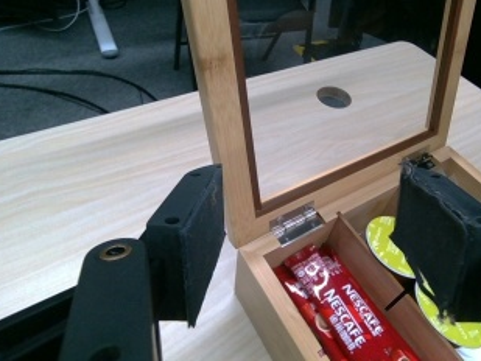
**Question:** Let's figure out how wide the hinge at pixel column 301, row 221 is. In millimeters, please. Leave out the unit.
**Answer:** 19

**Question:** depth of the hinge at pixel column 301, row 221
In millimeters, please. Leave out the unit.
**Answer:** 244

